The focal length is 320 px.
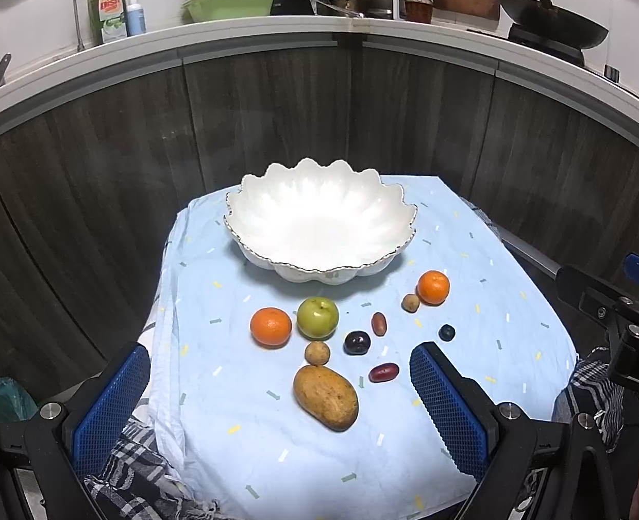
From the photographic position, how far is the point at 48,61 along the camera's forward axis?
51.1cm

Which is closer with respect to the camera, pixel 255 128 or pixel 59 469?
pixel 59 469

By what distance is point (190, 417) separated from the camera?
27.4 cm

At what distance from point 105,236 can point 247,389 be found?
0.438 metres

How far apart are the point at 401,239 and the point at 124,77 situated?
0.512 metres

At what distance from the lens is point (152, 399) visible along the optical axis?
0.279 m

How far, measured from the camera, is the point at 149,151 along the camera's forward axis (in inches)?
19.53

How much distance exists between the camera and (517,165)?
52.4cm

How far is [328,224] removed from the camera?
520 mm

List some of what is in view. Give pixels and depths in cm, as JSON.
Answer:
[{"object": "small dark blue berry", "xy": [447, 332], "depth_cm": 36.1}, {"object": "upright brown-red date", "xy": [377, 323], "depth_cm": 36.9}, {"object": "dark purple plum", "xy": [356, 342], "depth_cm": 33.8}, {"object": "small round tan fruit", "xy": [316, 353], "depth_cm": 32.8}, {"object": "green apple", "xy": [318, 317], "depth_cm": 34.1}, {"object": "speckled yellow-brown mango", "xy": [326, 396], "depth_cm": 27.6}]

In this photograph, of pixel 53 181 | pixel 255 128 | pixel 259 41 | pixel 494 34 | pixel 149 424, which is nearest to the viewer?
pixel 149 424

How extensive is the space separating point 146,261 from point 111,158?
248mm

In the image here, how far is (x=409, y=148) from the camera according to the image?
0.715 meters

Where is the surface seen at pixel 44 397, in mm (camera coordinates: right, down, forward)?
(-717, 381, 545)

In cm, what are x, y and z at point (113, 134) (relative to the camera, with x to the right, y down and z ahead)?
(-34.9, -21.8, 42.9)

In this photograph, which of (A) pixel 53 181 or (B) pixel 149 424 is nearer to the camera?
(B) pixel 149 424

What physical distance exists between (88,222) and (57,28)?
25.57 inches

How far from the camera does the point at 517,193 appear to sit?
1.810ft
